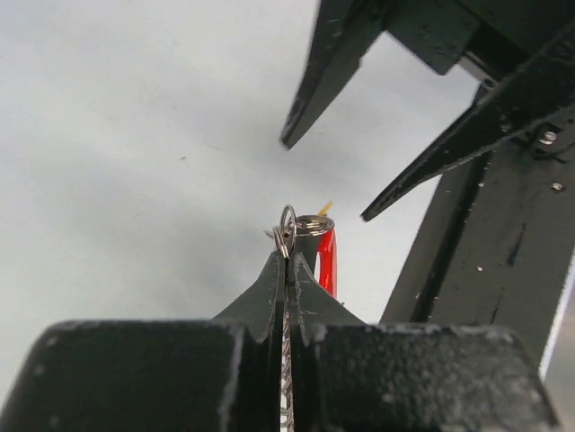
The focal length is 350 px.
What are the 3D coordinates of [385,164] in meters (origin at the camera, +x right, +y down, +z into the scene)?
(0.101, -0.058, 0.372)

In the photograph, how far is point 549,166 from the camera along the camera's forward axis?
381mm

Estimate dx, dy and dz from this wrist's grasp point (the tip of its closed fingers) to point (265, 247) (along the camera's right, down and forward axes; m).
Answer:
(-0.023, 0.010, 0.193)

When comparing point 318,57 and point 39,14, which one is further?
point 39,14

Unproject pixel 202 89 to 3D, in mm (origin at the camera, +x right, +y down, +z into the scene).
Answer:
(-93, -137, 371)

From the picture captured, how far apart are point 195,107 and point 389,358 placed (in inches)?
14.70

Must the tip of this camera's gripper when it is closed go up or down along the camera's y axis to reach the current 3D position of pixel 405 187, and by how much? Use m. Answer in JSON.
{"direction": "up", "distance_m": 0.031}

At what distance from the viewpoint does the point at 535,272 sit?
357 mm

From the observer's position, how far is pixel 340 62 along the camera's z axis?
157 millimetres

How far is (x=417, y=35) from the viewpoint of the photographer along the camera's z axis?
0.17 meters

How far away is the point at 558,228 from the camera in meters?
0.37

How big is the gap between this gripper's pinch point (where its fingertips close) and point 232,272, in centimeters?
19.5

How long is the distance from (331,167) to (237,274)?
0.14 m

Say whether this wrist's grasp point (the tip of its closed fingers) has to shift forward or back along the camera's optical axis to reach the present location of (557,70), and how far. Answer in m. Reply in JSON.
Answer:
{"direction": "back", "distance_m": 0.044}

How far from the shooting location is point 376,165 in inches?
14.59

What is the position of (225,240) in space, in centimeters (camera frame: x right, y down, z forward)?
(-6.2, 2.1, 34.0)

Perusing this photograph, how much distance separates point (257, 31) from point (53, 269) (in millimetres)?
322

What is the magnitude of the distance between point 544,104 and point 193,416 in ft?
0.44

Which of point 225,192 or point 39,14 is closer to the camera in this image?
point 225,192

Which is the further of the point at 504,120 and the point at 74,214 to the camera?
the point at 74,214

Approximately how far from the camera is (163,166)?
35.0 cm

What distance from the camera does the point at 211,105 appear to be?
0.37 m

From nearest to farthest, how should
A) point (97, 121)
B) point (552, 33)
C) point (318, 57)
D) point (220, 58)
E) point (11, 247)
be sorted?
point (552, 33) → point (318, 57) → point (11, 247) → point (97, 121) → point (220, 58)

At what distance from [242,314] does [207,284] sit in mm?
257

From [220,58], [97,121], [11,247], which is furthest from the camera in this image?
[220,58]

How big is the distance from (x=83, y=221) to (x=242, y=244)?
15.2cm

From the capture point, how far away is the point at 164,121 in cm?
36.0
